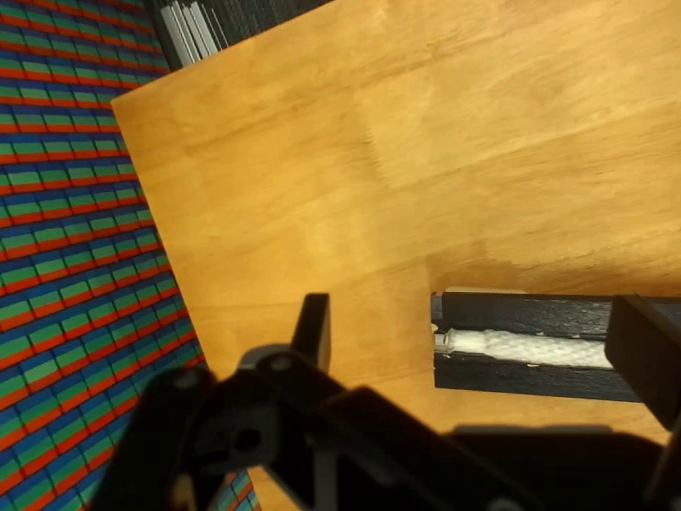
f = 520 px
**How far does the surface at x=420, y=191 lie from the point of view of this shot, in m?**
0.40 m.

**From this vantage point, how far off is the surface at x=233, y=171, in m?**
0.45 m.

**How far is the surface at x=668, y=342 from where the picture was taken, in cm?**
12 cm.

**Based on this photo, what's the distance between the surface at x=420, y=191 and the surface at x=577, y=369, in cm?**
17 cm.

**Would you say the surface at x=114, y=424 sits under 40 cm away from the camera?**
No.

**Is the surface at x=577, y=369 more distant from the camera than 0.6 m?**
No.

